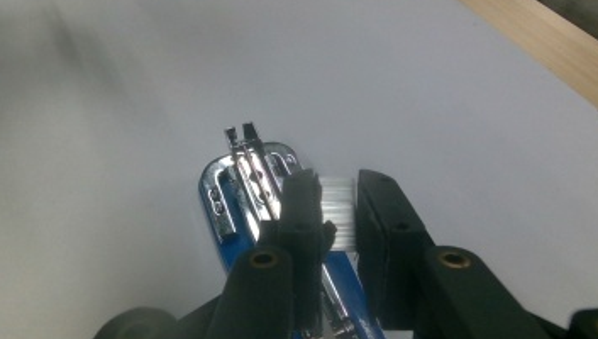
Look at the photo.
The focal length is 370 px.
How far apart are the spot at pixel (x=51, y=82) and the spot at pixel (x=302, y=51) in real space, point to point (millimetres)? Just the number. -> 177
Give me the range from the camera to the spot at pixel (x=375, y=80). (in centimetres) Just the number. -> 25.9
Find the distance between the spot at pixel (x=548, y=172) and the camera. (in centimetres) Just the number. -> 21.4
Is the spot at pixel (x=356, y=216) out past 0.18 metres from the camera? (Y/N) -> N.
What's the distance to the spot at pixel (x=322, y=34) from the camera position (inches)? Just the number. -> 11.3
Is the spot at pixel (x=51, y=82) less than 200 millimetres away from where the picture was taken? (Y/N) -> N.
